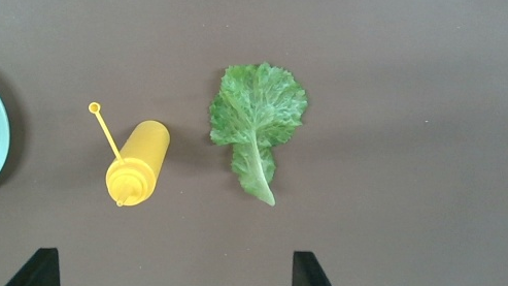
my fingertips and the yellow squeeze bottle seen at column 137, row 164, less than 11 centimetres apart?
No
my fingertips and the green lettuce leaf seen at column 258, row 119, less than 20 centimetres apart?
No
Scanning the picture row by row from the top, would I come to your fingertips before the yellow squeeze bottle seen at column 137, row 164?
No
